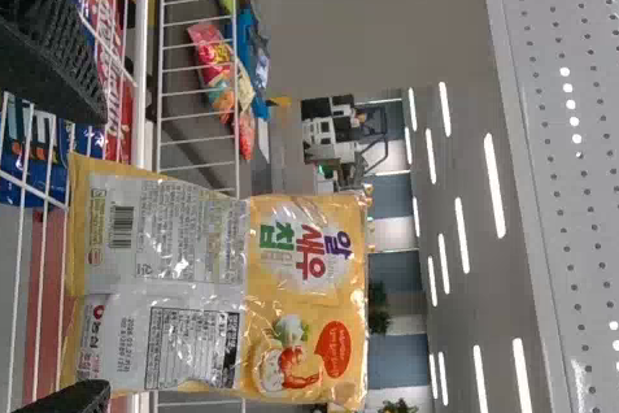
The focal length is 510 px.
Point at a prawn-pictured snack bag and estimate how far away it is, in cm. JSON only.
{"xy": [205, 288], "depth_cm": 36.6}
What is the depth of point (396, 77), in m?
2.435
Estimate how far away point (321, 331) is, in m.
0.400
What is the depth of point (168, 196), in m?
0.371
